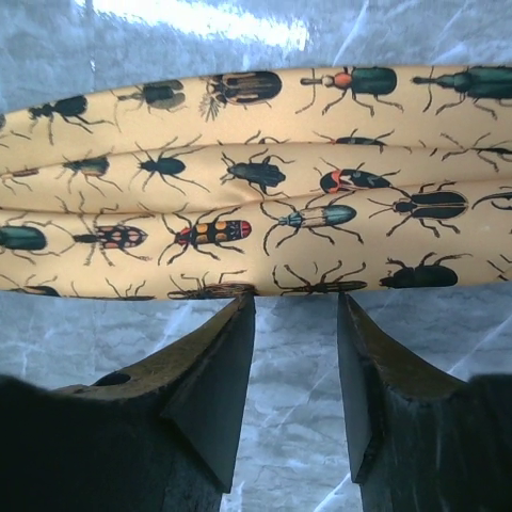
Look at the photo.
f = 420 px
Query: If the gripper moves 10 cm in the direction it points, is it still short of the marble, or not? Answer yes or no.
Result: No
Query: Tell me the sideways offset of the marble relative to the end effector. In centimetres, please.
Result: Roughly 9.1 cm left.
